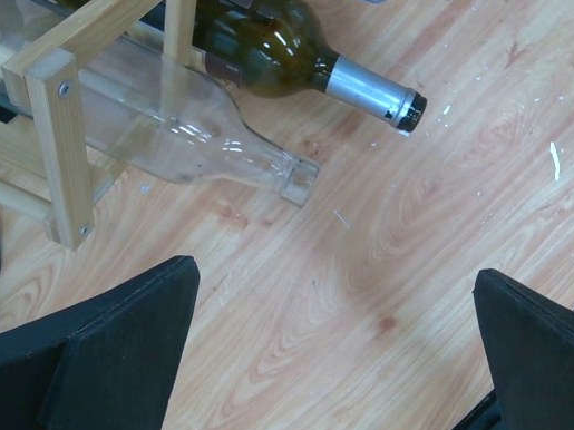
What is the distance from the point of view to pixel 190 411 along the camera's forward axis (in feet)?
1.505

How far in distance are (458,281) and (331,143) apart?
0.168 metres

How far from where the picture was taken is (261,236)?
1.426ft

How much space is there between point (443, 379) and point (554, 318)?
374 mm

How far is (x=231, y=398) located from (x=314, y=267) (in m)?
0.146

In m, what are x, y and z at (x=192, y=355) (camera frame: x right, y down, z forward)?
(-0.085, 0.129, 0.453)

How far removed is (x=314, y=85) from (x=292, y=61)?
0.024 m

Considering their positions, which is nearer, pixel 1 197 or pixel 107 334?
pixel 107 334

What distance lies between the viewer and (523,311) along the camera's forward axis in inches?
4.04

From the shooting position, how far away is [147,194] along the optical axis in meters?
0.440

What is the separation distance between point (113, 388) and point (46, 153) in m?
0.153

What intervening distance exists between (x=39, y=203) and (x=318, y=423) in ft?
1.020

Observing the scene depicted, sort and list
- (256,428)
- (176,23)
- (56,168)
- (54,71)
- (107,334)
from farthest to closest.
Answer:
1. (256,428)
2. (176,23)
3. (56,168)
4. (54,71)
5. (107,334)

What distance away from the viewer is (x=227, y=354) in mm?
449

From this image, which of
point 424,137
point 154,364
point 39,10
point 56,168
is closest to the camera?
point 154,364

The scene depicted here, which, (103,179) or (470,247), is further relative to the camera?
(470,247)

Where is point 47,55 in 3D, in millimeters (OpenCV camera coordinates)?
(-92, -62, 194)

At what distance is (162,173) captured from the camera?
11.24 inches

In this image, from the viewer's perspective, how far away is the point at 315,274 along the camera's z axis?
43.3 centimetres

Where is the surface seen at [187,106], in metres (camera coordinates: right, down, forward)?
(-0.054, -0.060, 0.271)

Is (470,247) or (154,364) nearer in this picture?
(154,364)

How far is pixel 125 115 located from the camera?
0.879 ft

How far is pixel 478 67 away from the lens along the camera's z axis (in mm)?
400
